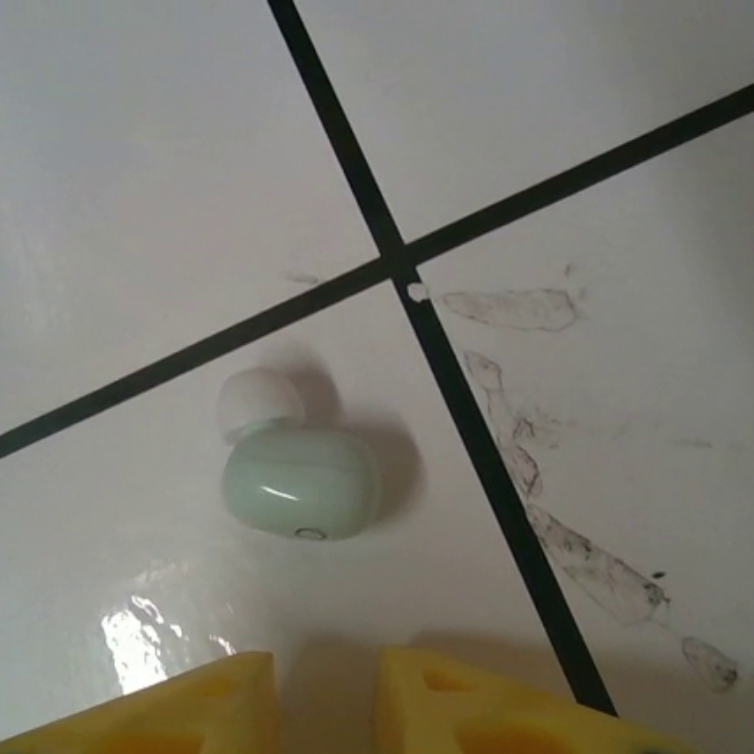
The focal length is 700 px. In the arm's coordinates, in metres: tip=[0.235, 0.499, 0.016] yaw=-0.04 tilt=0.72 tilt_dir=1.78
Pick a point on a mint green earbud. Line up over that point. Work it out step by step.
Mint green earbud: at (302, 480)
Where the gripper would land: (334, 684)
Offset right in the image ≈ -0.001 m
Offset up in the image ≈ 0.027 m
Image right, in the arm's axes = (cos(yaw), sin(yaw)) = (cos(-0.04), sin(-0.04)) = (0.999, -0.040)
Image up, in the arm's axes = (-sin(yaw), cos(yaw)) = (0.040, 0.999)
Move = offset right × image right + offset up × image up = -0.001 × (0.999, -0.040) + 0.027 × (0.040, 0.999) = (0.000, 0.027) m
New position = tip + move = (0.235, 0.499) + (0.000, 0.027) = (0.235, 0.526) m
Length of the move = √(0.000² + 0.027²) = 0.027 m
Lined up before moving (within 0.02 m)? 0.027 ≥ 0.02, so no
